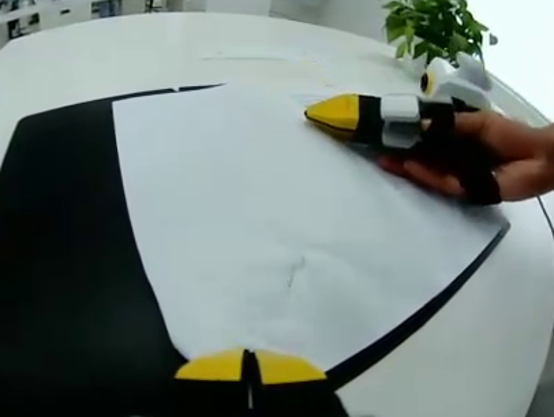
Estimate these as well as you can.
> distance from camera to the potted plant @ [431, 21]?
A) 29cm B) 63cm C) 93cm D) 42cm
B
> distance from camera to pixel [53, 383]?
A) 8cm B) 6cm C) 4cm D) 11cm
A
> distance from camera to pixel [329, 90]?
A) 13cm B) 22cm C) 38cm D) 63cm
C
